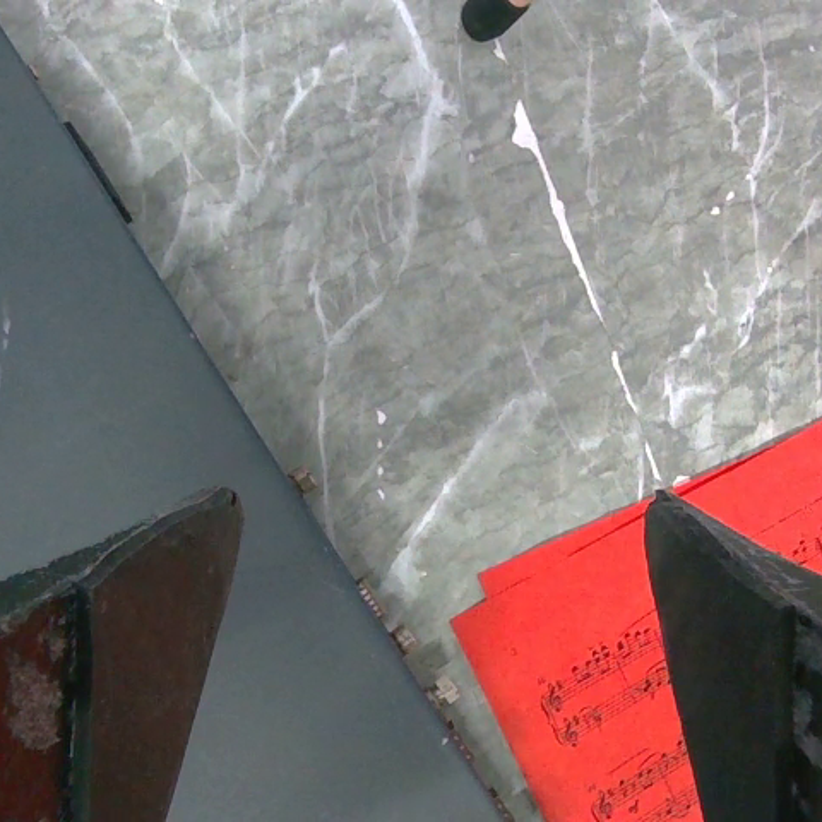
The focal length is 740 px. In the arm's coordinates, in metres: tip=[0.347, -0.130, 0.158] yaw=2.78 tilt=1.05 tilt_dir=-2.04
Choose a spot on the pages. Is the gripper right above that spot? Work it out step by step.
Pages: pixel (567, 668)
Where the gripper would land: (389, 514)
Error right in the image ≈ 0.072 m
Error up in the image ≈ -0.060 m
Image right, in the arm's axes = (cos(yaw), sin(yaw)) = (cos(2.78), sin(2.78)) = (-0.935, 0.354)
Image up, in the arm's axes = (-sin(yaw), cos(yaw)) = (-0.354, -0.935)
Move = error right * image right + error up * image up = 0.072 * (-0.935, 0.354) + (-0.060) * (-0.354, -0.935) = (-0.046, 0.082) m
Target = tip + move = (0.347, -0.130) + (-0.046, 0.082) = (0.301, -0.048) m
Length of the move = sqrt((-0.046)^2 + 0.082^2) = 0.094 m
Lined up (within 0.02 m)? 0.094 >= 0.02, so no
